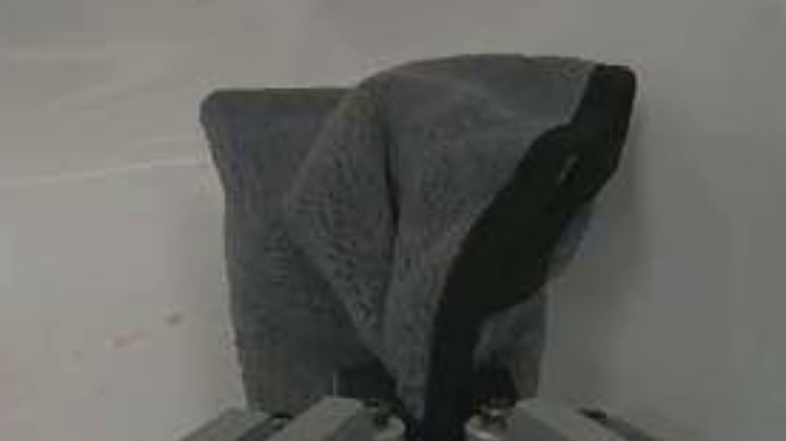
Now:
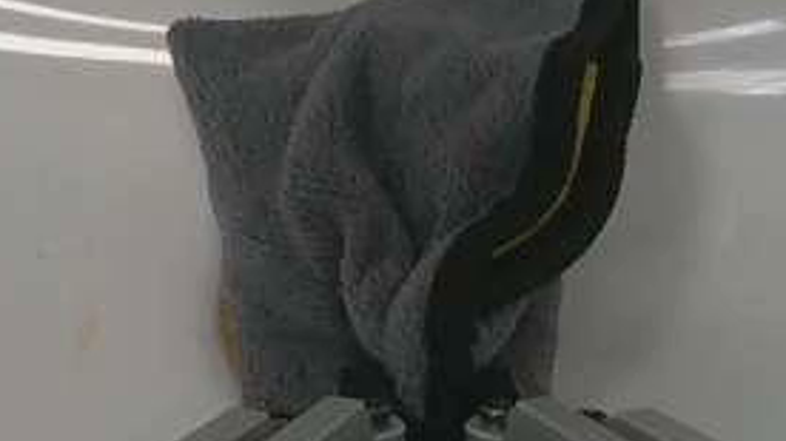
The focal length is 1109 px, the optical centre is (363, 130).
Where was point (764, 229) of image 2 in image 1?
[98, 298]
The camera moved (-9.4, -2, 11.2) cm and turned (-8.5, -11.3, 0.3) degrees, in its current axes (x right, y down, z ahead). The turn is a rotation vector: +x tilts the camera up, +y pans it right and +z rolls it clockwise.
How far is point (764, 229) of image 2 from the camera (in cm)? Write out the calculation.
Match in image 1: (98, 298)
Lens distortion: small
With the camera's turn undone = (98, 298) rotated by (8.5, 11.3, -0.3) degrees = (324, 130)
Shift in x = 324 − 764 = -440 px
Pixels from centre = 324 − 363 = -39 px
Depth = (focal length × move right − pixels from centre × move ahead) ÷ shift = (1109 × (-9.4) − (-39) × 11.2) ÷ (-440) = (-10424.6 − (-436.8)) ÷ (-440) = -9987.8 ÷ (-440) = 22.7 cm
